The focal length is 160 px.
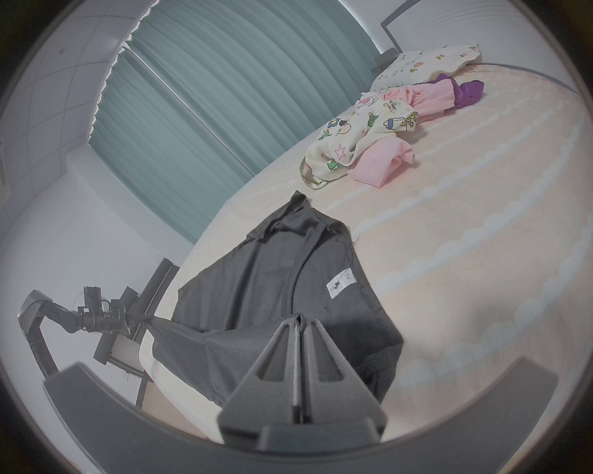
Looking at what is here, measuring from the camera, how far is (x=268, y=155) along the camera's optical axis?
1.50 meters

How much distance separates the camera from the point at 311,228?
221 mm

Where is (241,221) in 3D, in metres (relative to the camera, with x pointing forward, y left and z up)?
(0.558, 0.197, 0.058)

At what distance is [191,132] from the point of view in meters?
1.30

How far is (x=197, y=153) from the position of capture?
4.771ft

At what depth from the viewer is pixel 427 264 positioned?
11.0 cm

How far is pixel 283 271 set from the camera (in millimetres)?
223

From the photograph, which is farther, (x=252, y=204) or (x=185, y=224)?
(x=185, y=224)

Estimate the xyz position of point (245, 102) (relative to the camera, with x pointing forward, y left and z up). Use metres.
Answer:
(1.155, 0.462, 1.227)

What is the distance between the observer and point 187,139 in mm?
1344

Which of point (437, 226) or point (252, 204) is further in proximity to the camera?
point (252, 204)

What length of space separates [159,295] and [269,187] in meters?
2.12

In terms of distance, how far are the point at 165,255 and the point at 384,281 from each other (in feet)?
8.73

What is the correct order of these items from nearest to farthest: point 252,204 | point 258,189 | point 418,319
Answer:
1. point 418,319
2. point 252,204
3. point 258,189

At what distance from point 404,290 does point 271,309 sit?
14.9 centimetres

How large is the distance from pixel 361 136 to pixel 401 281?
0.23 meters

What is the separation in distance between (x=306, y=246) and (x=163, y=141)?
216.1 cm

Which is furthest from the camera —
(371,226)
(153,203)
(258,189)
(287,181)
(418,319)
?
(153,203)

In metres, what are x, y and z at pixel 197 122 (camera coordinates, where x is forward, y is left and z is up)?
(1.237, 0.993, 1.156)

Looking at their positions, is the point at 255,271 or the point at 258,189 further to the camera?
the point at 258,189

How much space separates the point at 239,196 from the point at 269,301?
0.97m

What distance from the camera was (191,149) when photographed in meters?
1.42

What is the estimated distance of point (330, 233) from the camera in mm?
207
